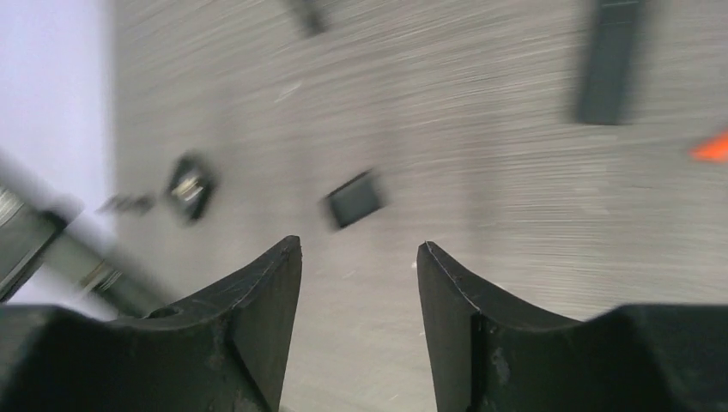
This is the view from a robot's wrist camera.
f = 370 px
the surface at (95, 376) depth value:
0.042 metres
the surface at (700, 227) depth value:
0.234 metres
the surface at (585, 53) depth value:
0.255 metres
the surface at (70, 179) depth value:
0.651 metres
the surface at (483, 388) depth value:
0.071 metres
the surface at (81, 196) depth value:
0.664 metres
